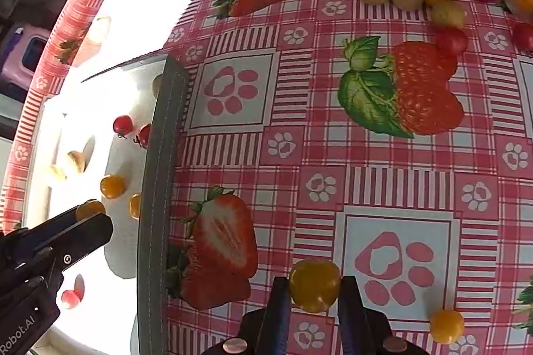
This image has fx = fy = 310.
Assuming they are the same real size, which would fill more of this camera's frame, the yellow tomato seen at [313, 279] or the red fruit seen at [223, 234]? The yellow tomato
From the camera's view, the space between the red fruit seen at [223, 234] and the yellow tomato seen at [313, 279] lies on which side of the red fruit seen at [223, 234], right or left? Right
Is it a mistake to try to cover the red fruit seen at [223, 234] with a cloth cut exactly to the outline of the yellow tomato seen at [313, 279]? Yes
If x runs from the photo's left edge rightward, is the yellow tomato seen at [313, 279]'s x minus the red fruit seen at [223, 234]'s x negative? No
